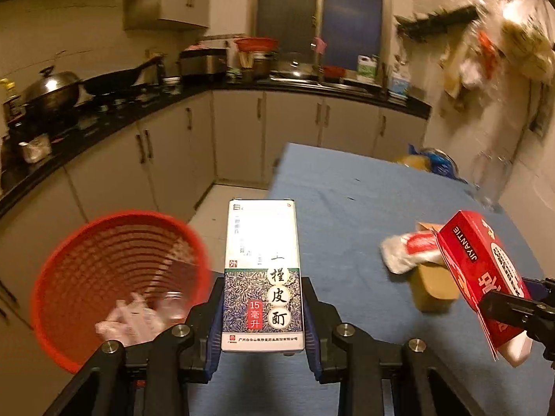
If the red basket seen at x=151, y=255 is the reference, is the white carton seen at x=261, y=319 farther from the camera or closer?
Closer.

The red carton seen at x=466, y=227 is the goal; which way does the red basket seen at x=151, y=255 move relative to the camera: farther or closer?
Closer.

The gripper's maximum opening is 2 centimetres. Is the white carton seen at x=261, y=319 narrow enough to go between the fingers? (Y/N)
N.

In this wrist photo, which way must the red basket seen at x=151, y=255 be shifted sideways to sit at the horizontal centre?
Right.

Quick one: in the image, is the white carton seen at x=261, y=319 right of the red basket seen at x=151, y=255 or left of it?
Right.

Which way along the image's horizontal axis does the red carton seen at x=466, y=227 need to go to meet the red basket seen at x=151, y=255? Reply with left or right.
Left.

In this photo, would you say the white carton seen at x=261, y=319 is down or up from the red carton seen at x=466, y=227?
Down.

